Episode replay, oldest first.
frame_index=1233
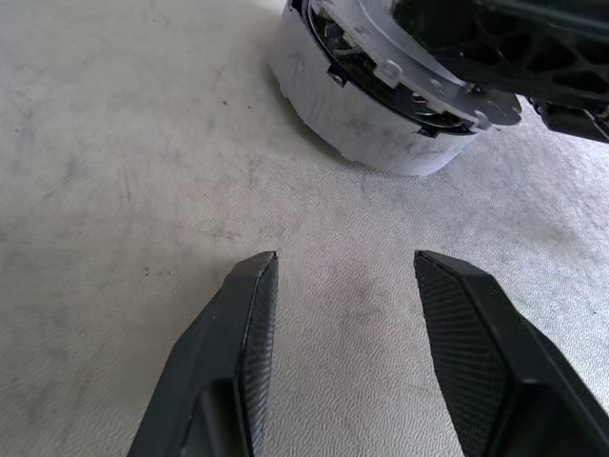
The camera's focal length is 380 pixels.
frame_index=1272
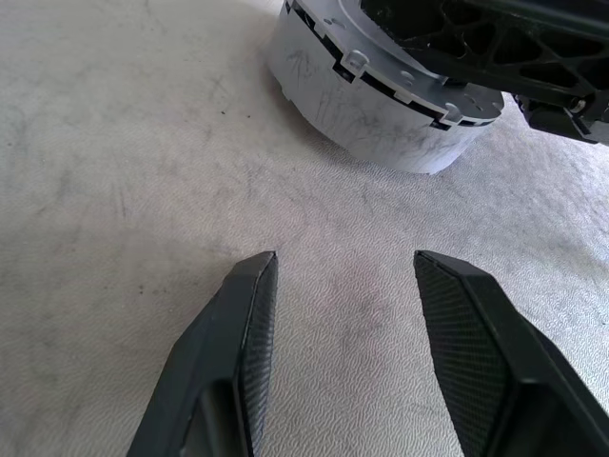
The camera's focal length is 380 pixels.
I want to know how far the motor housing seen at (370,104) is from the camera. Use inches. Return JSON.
{"estimate_in": 4.8}

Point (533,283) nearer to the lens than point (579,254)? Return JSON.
{"estimate": true}

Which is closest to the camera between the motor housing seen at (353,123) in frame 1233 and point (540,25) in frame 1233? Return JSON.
{"estimate": "point (540,25) in frame 1233"}

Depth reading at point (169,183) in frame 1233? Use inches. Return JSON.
{"estimate_in": 4.2}

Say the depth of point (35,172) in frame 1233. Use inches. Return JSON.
{"estimate_in": 3.6}

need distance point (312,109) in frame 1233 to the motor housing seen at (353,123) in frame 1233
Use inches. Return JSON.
{"estimate_in": 0.7}

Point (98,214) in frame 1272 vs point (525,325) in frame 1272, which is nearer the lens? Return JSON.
{"estimate": "point (525,325) in frame 1272"}

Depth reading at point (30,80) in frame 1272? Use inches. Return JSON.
{"estimate_in": 4.1}

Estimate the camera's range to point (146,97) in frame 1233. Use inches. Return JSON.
{"estimate_in": 4.6}

